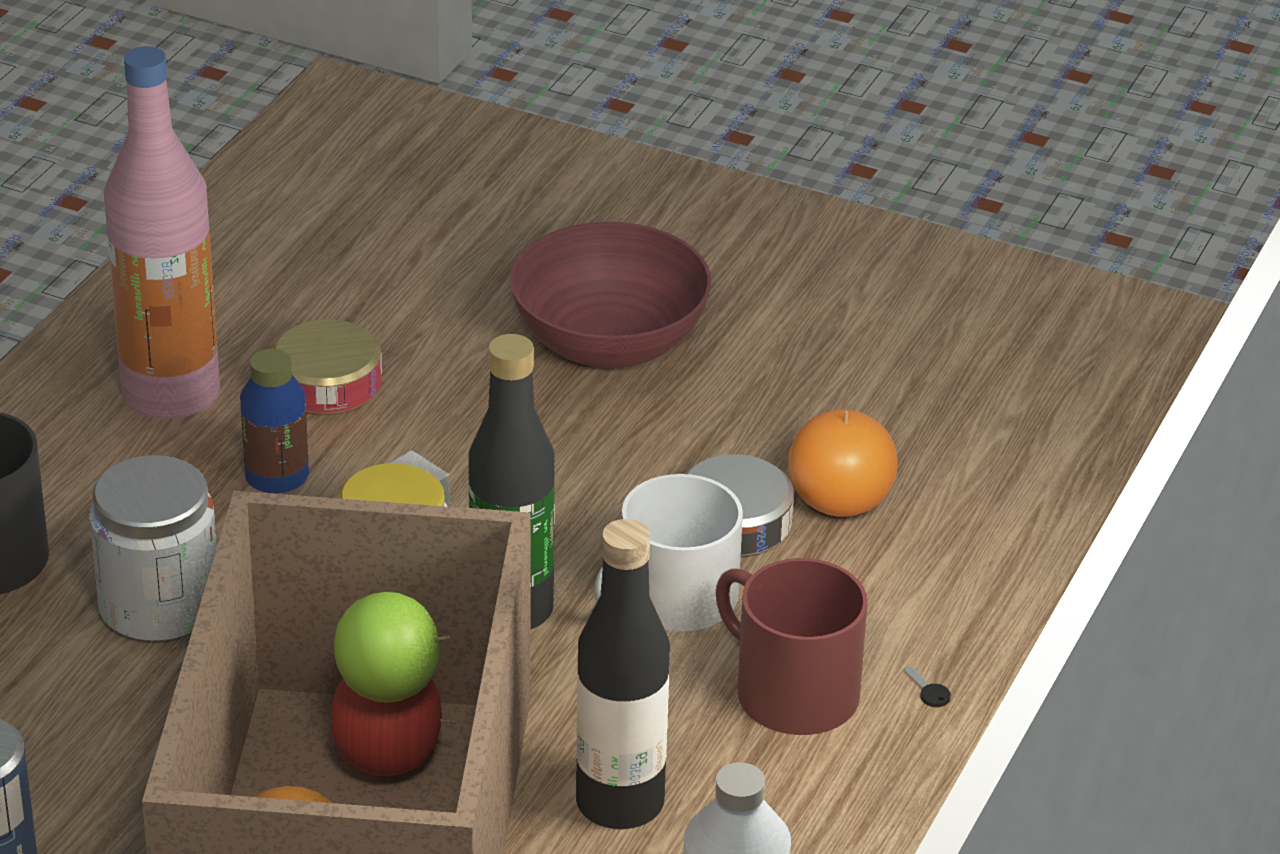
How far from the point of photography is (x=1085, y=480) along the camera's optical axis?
102.52 inches

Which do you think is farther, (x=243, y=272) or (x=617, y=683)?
(x=243, y=272)

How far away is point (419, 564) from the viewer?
2.313 metres

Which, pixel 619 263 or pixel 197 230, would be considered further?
pixel 619 263

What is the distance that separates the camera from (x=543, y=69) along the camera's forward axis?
4.421 meters

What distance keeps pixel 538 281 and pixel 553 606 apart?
0.361 m

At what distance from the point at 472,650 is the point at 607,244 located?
515 millimetres

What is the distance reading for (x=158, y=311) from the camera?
2.579m

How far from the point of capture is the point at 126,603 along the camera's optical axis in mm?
2412

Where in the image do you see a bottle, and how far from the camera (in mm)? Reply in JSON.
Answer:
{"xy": [517, 462], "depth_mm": 2364}

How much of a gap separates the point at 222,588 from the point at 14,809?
0.631ft

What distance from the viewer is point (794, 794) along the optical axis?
2327 millimetres

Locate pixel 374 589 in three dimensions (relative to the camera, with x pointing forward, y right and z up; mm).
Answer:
(2330, -180, -110)

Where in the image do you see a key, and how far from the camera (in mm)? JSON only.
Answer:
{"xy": [929, 691], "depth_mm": 2406}

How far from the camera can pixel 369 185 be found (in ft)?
9.517

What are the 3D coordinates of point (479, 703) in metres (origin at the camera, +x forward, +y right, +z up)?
(2.141, -0.100, -0.172)

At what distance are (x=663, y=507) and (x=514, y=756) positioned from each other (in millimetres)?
269

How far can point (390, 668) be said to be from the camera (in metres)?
2.227

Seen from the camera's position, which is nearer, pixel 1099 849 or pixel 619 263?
pixel 1099 849
